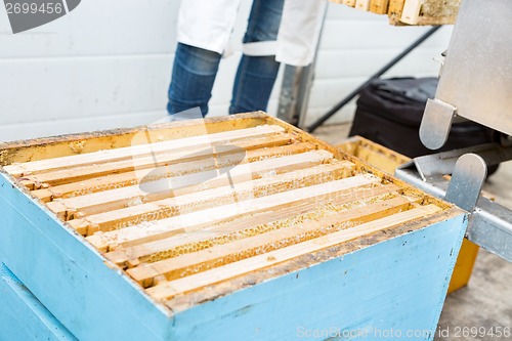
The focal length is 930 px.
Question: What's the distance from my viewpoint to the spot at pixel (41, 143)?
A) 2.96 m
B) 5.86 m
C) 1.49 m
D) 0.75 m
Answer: C

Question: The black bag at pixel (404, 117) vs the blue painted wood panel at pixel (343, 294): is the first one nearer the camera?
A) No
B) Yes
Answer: A

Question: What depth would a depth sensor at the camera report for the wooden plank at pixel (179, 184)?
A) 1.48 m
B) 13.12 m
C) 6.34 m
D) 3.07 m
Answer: A

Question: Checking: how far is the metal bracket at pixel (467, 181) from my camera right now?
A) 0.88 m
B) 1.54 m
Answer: B

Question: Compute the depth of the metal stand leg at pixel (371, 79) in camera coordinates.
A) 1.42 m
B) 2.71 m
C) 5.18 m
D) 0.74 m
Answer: B

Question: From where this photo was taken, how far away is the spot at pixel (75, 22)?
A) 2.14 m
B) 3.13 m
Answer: A

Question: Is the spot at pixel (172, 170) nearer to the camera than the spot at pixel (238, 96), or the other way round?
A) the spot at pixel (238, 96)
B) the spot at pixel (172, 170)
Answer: B

